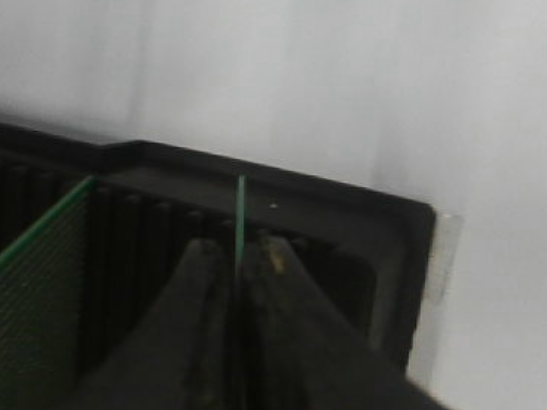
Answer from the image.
Prompt: How far away does the point at <247, 110> sit from the point where this was shot? Round it.
Response: about 0.22 m

Prompt: Distance between the point at <388, 187> and the point at <529, 228> please
Round it.
Response: about 0.04 m

Prompt: How far is the point at <40, 296> from where the picture was taken? Round it.
Response: about 0.17 m

Prompt: Please report the distance between the lens and the point at <529, 228>. Round it.
Response: about 0.19 m

Prompt: Depth estimate for the point at <327, 31>, please. Round it.
Response: about 0.20 m

Prompt: quick q: the point at <388, 187> under 0.1 m from the cam?
Response: no

Prompt: Please compute the straight-line distance between the point at <220, 0> and the point at <247, 110>. Round it.
Response: about 0.03 m

